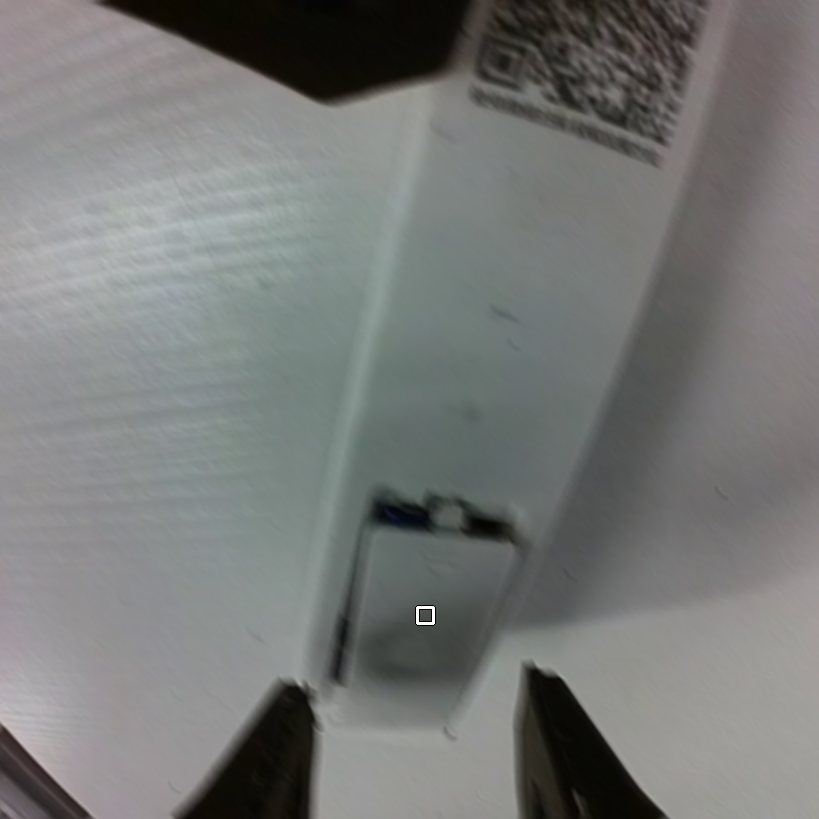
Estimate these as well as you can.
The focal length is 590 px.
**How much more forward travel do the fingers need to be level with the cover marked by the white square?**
0.4 inches in the pointing direction.

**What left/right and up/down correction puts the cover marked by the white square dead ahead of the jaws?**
0.1 inches to the right and 0.6 inches up.

